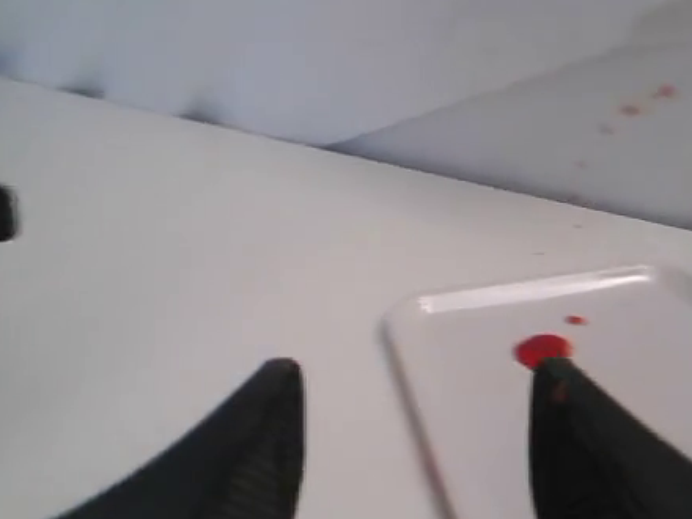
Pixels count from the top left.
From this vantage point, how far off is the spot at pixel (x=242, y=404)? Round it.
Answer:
4 inches
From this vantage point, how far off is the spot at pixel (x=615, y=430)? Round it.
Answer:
4 inches
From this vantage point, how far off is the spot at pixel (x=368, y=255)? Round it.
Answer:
21 inches
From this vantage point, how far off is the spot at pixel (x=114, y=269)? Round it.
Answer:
22 inches
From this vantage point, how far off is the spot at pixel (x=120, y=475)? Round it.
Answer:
14 inches
